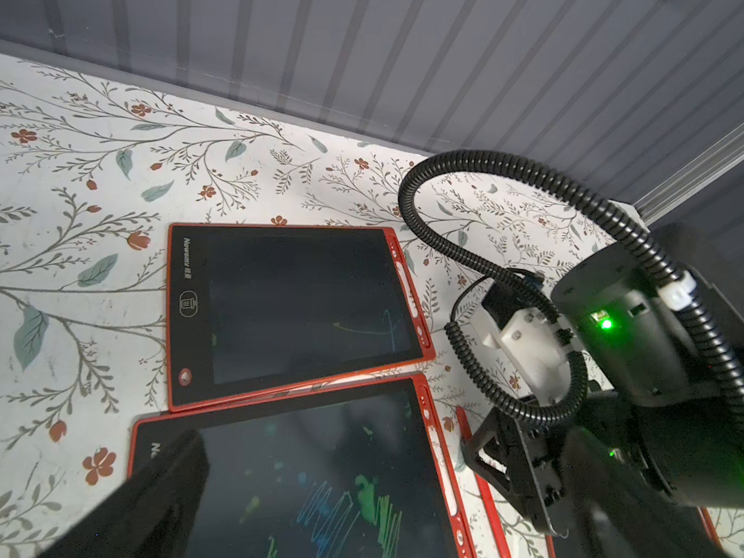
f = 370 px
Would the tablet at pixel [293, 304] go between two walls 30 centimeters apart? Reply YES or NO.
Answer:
YES
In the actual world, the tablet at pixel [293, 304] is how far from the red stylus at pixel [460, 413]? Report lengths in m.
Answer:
Approx. 0.175 meters
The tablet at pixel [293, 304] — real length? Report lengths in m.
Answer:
Approx. 0.223 meters
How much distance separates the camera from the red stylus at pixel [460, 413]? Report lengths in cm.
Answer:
Approx. 32.9 centimeters
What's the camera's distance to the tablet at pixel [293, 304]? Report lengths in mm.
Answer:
Approx. 318 millimeters
